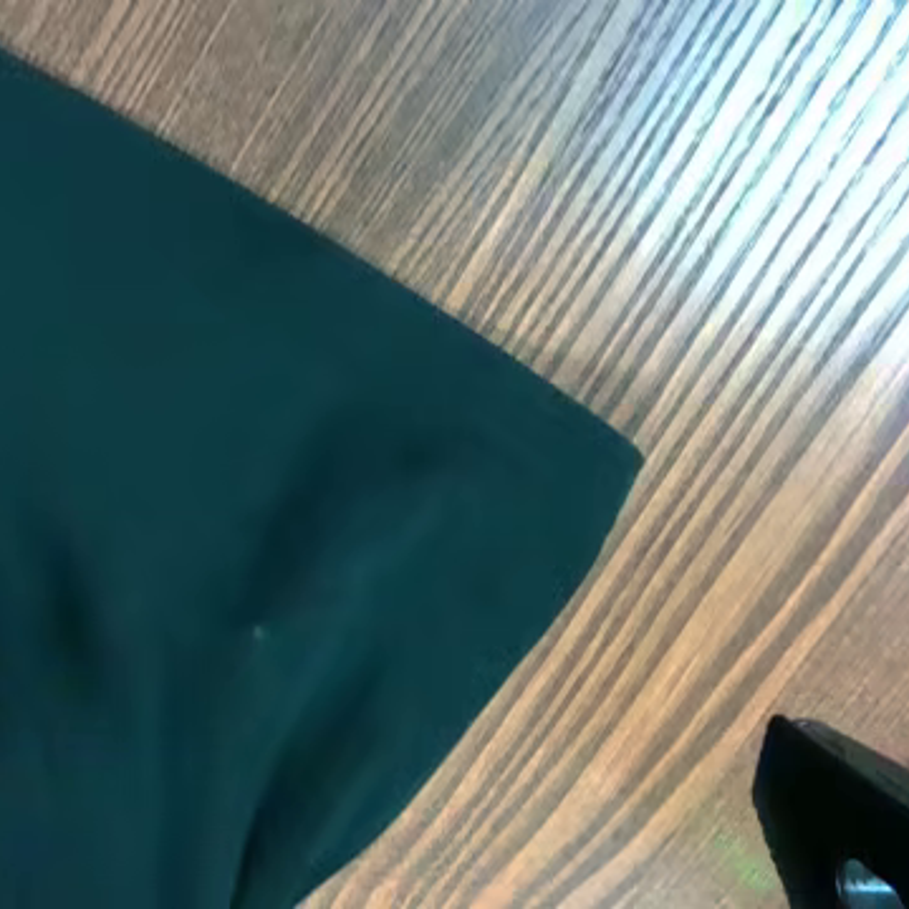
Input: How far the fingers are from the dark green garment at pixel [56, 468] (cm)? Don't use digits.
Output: Twelve centimetres.
